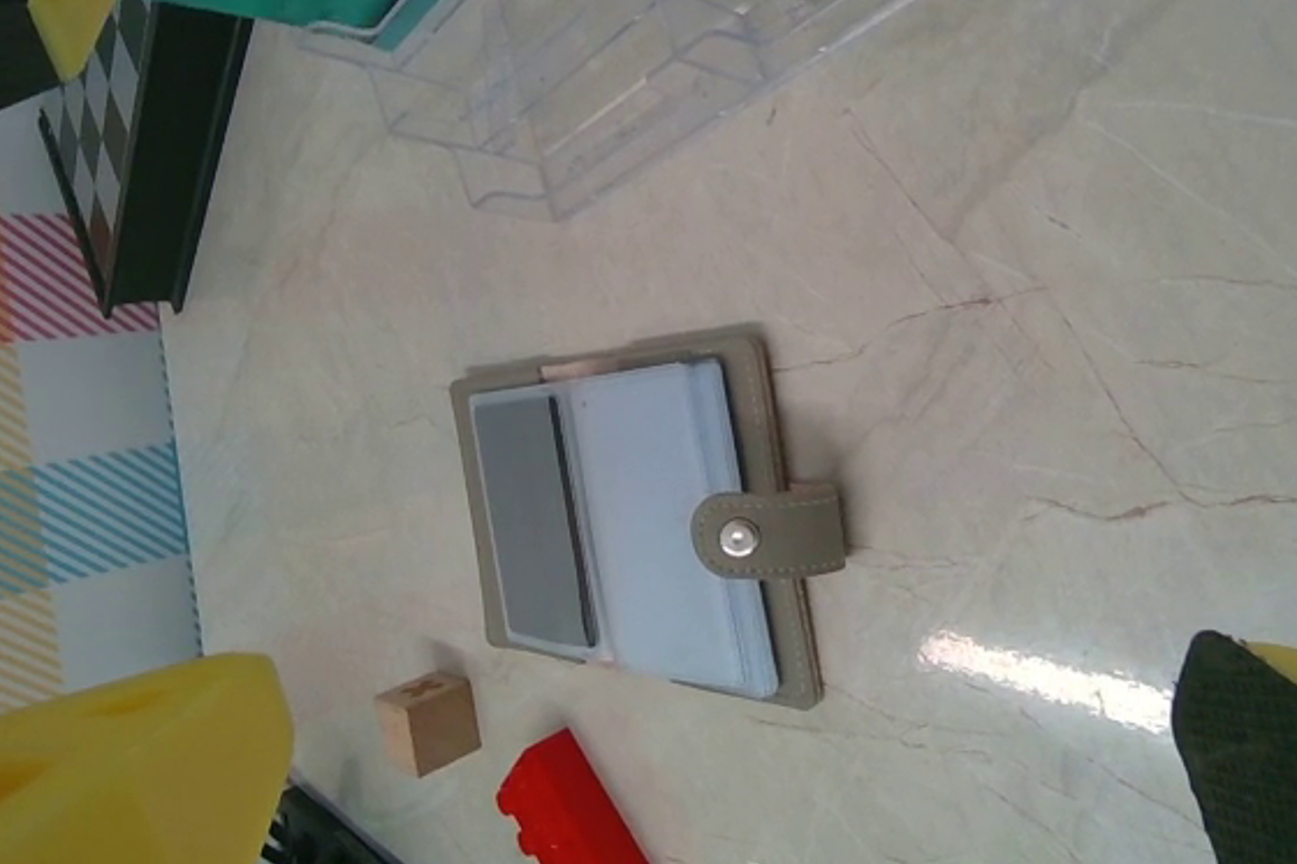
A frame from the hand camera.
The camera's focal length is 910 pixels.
Side to side, the width of the small wooden cube is about 3.8 cm.
The direct distance between the red block at column 573, row 830 and the small wooden cube at column 427, row 714 works out to 9.2 cm.
